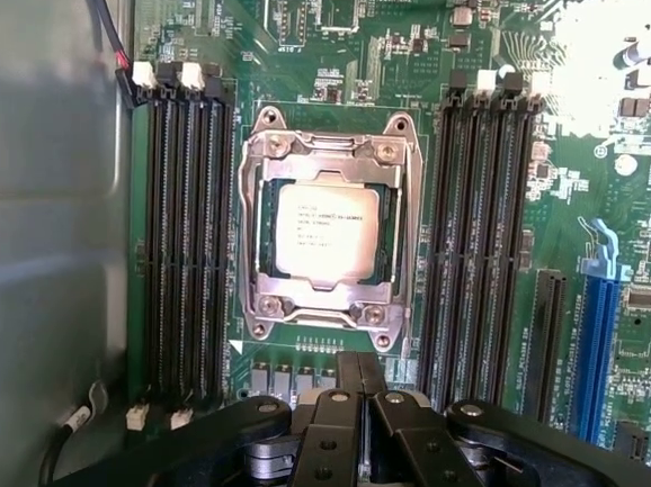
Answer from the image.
In this image, the depth of the motherboard at pixel [502, 37] is roughly 0.18 m.
In camera coordinates, point [181, 28] has a depth of 0.19 m.
Looking through the camera, point [605, 133] is about 0.18 m away.
The distance between the lens and the cpu at pixel [326, 228] is 0.19 m.
The range from the camera to point [167, 386] is 0.21 m.
Measured from the camera, point [644, 245] is 0.19 m away.
